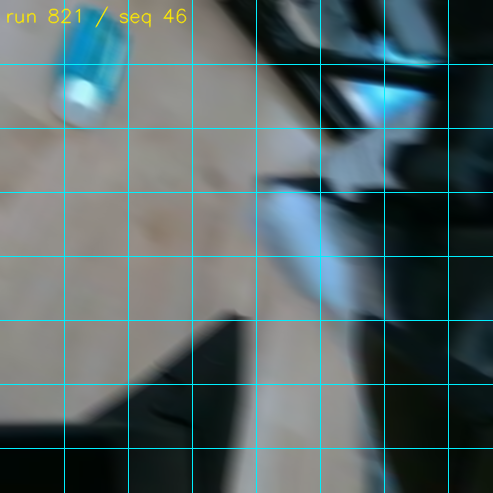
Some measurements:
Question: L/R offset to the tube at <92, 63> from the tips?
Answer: Left by 11.8 centimeters.

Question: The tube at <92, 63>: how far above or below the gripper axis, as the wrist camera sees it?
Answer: Up by 7.2 centimeters.

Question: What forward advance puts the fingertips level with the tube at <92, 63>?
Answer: 21.0 centimeters.

